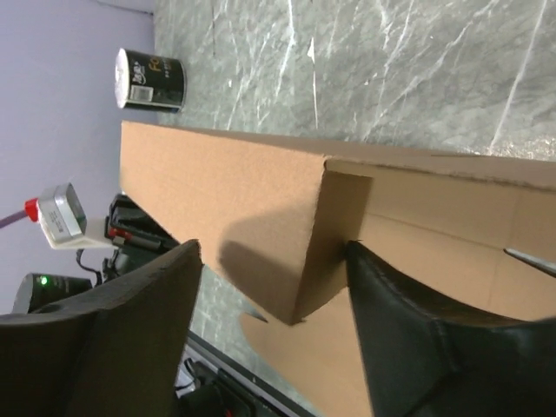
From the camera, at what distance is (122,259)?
0.347 m

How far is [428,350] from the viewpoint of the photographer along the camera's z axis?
0.204ft

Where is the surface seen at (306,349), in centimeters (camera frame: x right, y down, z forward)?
(2.6, 16.8, 40.0)

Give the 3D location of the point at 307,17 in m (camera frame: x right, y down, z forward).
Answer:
(0.025, -0.208, 0.374)

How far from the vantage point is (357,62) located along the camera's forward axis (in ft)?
1.062

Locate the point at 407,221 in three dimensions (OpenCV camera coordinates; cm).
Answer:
(10.4, 1.3, 28.8)

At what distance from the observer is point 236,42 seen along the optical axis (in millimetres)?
490

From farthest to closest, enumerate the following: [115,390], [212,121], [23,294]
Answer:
[212,121] > [23,294] > [115,390]

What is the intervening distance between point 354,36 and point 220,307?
450mm

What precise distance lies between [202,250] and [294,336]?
281 mm

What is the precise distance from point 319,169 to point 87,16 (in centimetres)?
83.7

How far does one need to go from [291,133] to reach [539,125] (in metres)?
0.247

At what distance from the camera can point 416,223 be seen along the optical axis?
11.13 inches

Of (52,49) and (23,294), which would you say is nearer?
(23,294)

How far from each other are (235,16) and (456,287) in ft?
1.488

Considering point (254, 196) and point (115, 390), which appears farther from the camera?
point (254, 196)

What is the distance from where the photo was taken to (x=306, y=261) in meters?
0.121

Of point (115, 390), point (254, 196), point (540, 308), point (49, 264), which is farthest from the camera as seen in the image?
point (49, 264)

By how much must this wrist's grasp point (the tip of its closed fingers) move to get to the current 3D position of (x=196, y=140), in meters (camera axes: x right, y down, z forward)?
(-0.042, -0.054, 0.035)

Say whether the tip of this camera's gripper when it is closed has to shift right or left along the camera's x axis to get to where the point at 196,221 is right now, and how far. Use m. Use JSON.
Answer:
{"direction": "left", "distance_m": 0.041}

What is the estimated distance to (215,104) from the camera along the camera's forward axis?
55.0cm

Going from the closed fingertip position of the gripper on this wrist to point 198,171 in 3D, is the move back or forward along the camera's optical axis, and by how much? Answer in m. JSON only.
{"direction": "forward", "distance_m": 0.033}

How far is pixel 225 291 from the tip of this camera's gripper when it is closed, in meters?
0.435

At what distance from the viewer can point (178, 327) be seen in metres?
0.117

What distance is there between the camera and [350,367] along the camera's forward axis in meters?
0.347

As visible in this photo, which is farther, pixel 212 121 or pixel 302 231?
pixel 212 121

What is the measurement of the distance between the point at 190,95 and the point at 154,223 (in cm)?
35.9
